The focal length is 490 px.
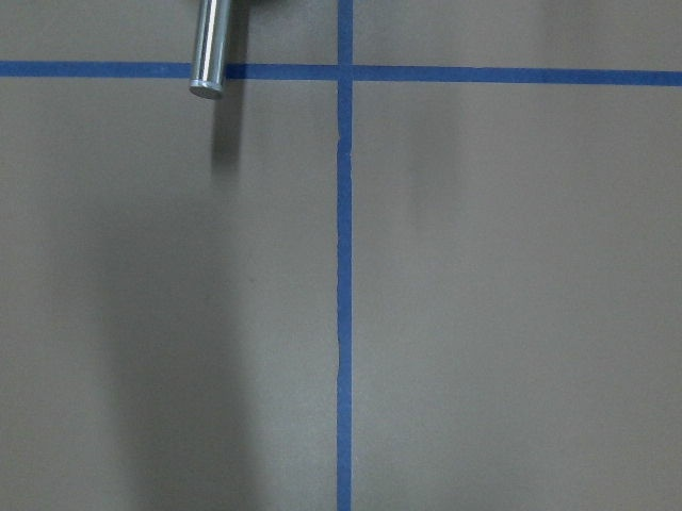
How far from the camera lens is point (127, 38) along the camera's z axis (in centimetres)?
31.9

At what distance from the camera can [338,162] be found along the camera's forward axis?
0.331 metres

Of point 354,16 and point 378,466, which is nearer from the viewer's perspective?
point 354,16

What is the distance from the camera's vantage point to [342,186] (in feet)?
1.091

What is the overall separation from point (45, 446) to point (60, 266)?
12.4cm

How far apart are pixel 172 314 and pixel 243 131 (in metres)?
0.132

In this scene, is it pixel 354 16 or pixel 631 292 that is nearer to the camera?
pixel 354 16

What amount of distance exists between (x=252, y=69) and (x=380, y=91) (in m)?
0.086

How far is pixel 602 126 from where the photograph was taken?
0.338 metres

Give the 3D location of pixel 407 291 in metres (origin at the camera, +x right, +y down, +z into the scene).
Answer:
(0.045, 0.026, 0.339)

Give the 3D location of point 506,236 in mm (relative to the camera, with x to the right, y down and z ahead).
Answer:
(113, -12, 340)

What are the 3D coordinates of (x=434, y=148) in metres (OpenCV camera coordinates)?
(0.062, -0.072, 0.334)

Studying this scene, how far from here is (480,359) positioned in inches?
13.59

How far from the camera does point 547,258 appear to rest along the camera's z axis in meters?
0.343

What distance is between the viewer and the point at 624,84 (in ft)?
1.107

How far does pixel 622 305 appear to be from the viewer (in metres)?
0.348

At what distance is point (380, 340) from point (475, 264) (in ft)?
0.275

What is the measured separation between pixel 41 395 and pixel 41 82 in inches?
8.17

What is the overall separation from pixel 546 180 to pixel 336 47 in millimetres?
169

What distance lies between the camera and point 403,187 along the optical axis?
0.335 meters
